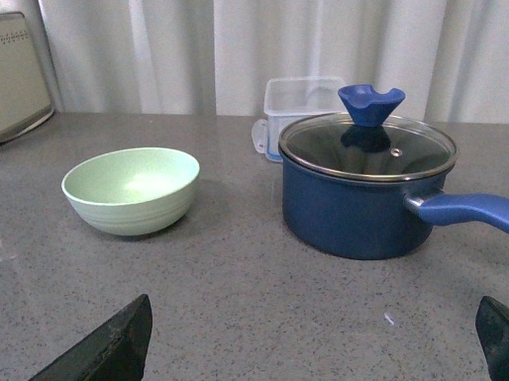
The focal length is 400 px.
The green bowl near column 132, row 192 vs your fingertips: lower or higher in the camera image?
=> Higher.
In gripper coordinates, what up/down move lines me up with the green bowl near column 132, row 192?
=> Down by 12.8 centimetres.
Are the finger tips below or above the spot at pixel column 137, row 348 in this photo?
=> Above.
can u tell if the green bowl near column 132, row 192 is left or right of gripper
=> Left.
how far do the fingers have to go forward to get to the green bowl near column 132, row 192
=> 32.2 centimetres.
